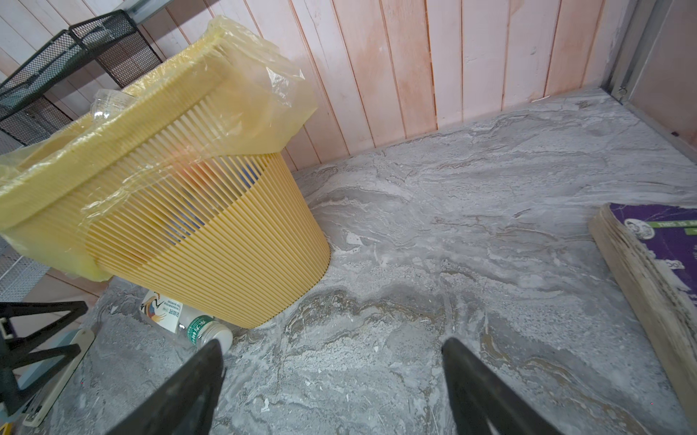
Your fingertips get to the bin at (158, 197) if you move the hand 140 millimeters left, 8 millimeters up and 126 millimeters forward.
